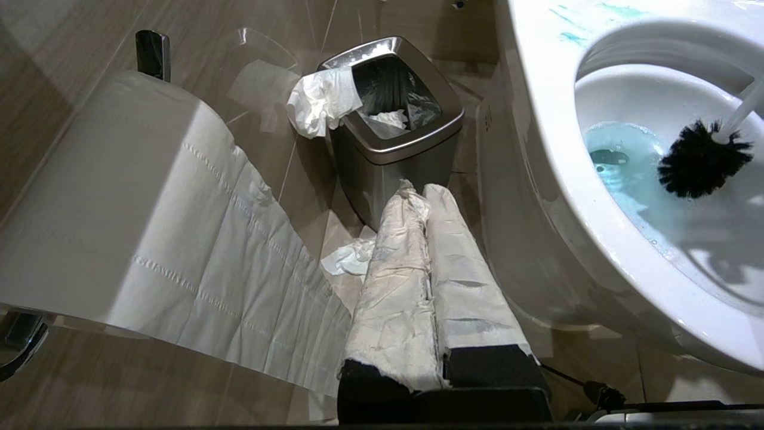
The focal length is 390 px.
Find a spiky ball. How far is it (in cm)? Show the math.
Pixel: (701, 157)
Edge pixels: (679, 134), (723, 184)
Size in pixels = sqrt((723 - 679)^2 + (184 - 134)^2) = 67 px
Actual size ≈ 8.5 cm
Distance = focal length * actual size / size in pixels = 390 * 8.5 / 67 = 49.5 cm
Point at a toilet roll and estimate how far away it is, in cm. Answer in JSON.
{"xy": [119, 196], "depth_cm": 14.9}
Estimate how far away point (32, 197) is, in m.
0.14
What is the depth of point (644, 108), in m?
0.57
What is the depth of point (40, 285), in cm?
13.2
